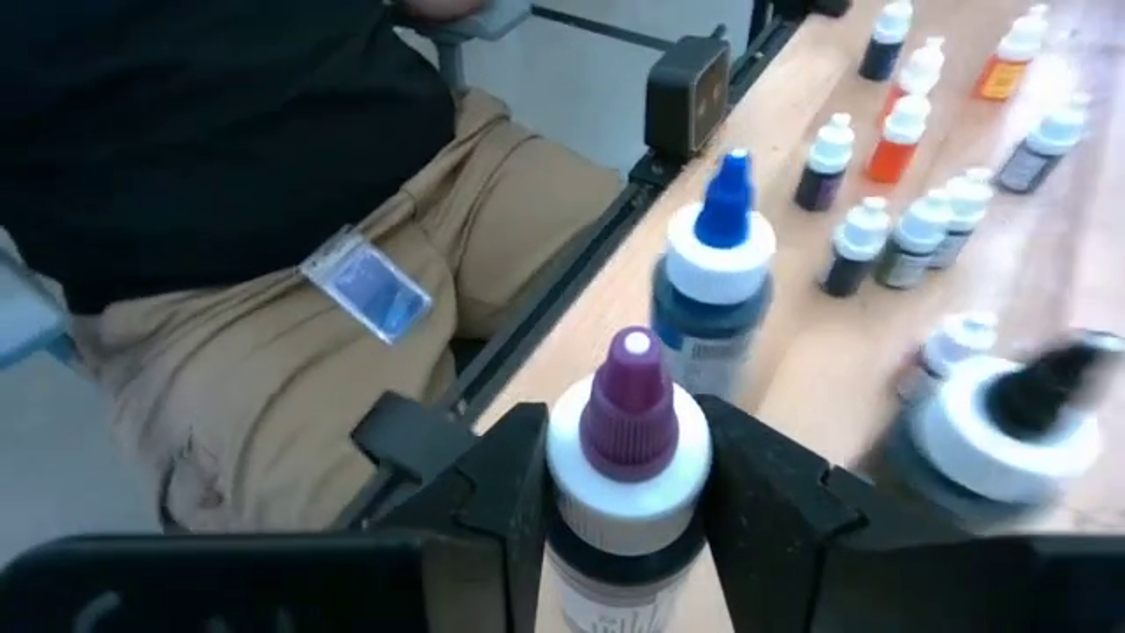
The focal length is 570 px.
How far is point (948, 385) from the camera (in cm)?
12.3
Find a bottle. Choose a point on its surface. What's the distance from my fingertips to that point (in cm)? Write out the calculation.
Where the fingertips would meet: pixel (620, 417), depth ≈ 10.9 cm
Bottle: pixel (626, 428), depth ≈ 8.0 cm
Forward = object depth - fingertip depth = 8.0 - 10.9 = -2.9 cm
Right of the fingertips ≈ -0.2 cm
Down from the fingertips ≈ -0.3 cm
Straight-line distance = sqrt(forward^2 + right^2 + down^2) = sqrt((-2.9)^2 + (-0.2)^2 + (-0.3)^2) = 2.9 cm
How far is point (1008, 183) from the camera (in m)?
0.287
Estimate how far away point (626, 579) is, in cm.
9.1
